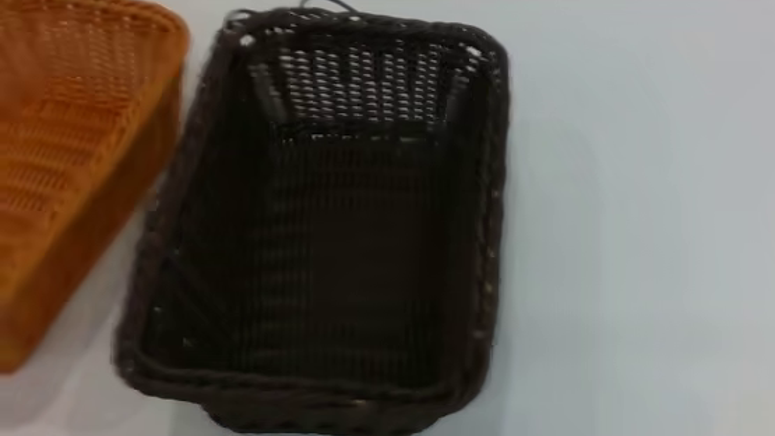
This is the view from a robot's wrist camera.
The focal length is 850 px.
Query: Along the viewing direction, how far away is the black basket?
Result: The depth is 22.1in.
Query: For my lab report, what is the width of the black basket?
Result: Around 7.6in, I'd say.
